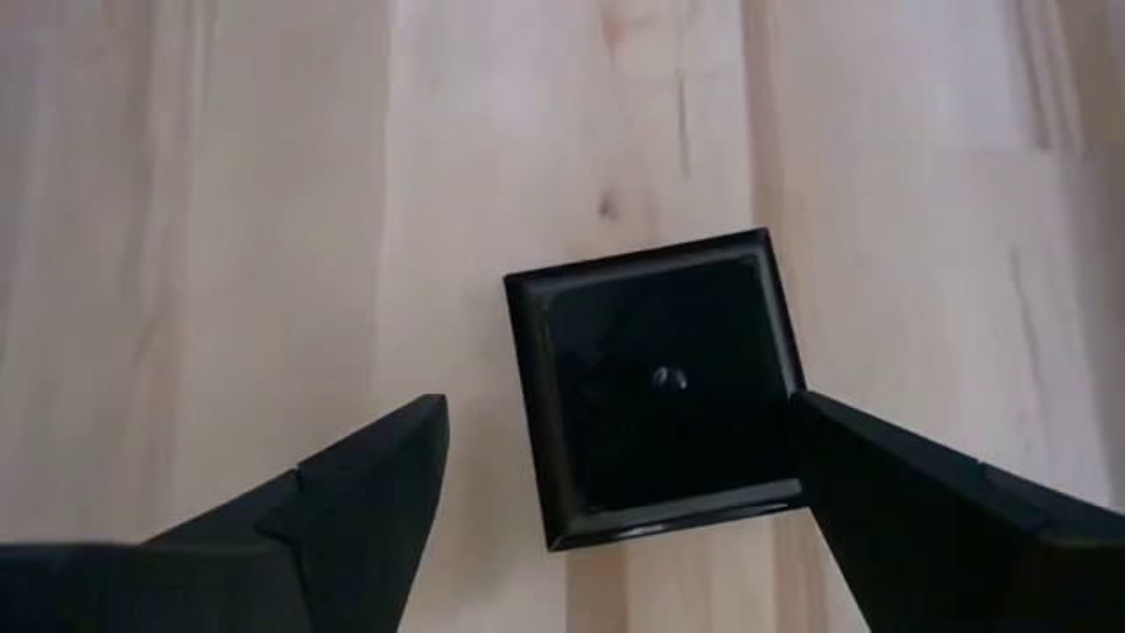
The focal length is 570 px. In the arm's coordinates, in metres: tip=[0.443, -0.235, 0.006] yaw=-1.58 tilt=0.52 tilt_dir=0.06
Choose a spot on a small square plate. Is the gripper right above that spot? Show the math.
Small square plate: at (656, 382)
Going straight down, the gripper lands at: (627, 414)
Offset right in the image ≈ 0.005 m
Offset up in the image ≈ 0.005 m
Image right, in the arm's axes = (cos(yaw), sin(yaw)) = (cos(-1.58), sin(-1.58)) = (-0.009, -1.000)
Image up, in the arm's axes = (-sin(yaw), cos(yaw)) = (1.000, -0.009)
Move = offset right × image right + offset up × image up = 0.005 × (-0.009, -1.000) + 0.005 × (1.000, -0.009) = (0.005, -0.005) m
Goal = tip + move = (0.443, -0.235) + (0.005, -0.005) = (0.448, -0.240) m
Length of the move = √(0.005² + (-0.005)²) = 0.007 m
Lined up (within 0.02 m)? 0.007 < 0.02, so yes
